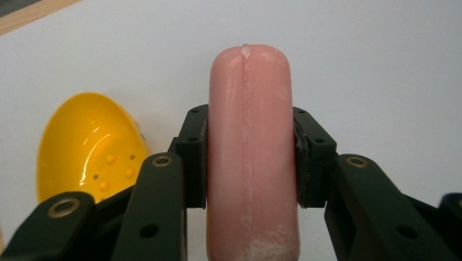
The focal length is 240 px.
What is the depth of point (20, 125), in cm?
22.9
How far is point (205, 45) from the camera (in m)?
0.26
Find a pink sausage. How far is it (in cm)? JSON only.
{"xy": [251, 151], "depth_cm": 7.6}
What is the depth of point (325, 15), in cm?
26.8
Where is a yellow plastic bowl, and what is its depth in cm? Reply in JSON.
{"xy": [86, 149], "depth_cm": 18.6}
